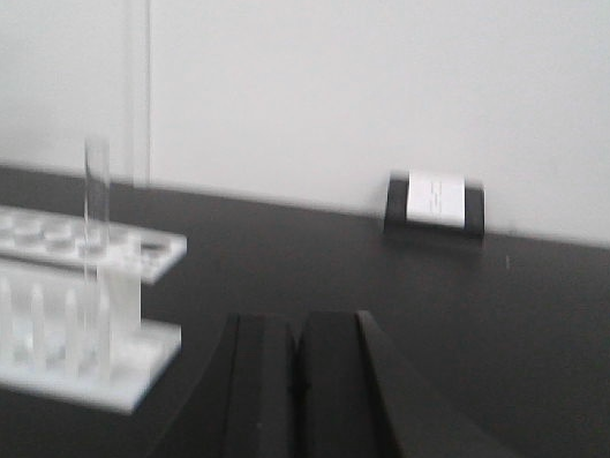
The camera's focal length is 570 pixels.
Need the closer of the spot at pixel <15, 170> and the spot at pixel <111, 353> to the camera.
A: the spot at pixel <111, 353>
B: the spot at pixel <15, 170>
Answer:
A
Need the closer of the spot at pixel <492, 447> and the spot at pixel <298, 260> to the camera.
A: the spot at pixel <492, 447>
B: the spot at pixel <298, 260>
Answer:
A
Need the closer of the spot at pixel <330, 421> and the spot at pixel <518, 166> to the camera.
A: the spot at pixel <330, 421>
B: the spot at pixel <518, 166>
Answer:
A
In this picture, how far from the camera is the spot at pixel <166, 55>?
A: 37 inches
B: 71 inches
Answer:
A
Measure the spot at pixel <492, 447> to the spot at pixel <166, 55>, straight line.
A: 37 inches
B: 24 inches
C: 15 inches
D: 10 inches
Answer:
A
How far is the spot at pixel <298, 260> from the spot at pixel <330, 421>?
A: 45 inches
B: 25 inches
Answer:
B
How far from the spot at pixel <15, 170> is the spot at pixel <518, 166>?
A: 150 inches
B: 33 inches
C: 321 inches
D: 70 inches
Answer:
B
